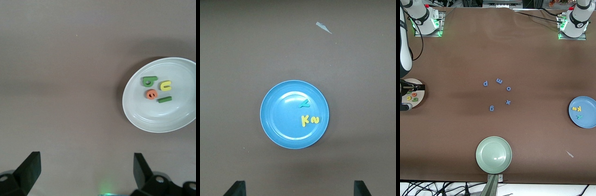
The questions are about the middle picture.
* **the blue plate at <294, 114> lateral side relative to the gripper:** left
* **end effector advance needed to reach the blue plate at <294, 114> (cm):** 38
